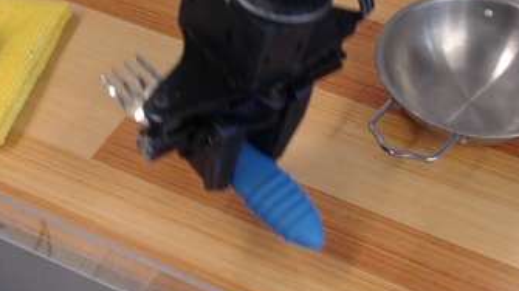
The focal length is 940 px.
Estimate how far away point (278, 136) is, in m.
0.40
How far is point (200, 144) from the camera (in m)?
0.37
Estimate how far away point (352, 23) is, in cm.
39.2
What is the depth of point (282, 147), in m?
0.41
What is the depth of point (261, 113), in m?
0.41
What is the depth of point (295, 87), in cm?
38.7
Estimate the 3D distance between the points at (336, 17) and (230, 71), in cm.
5.9
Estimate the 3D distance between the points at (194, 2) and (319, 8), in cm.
5.7
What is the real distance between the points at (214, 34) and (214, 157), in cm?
4.9
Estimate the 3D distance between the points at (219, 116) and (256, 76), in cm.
2.5
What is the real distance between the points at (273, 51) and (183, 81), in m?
0.04
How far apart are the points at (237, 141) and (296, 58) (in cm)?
4.1
